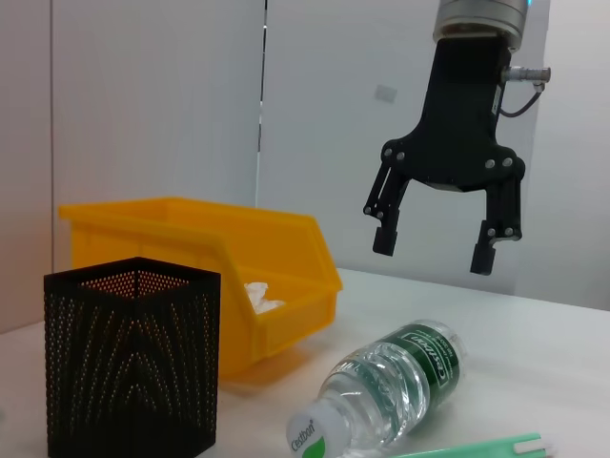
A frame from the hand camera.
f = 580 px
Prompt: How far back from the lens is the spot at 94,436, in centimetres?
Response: Roughly 31.9 cm

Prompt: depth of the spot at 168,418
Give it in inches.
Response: Roughly 12.9 in

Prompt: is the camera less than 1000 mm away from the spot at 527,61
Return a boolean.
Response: True

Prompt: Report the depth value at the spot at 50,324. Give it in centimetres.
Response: Roughly 32.5 cm

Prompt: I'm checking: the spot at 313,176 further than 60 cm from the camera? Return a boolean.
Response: True

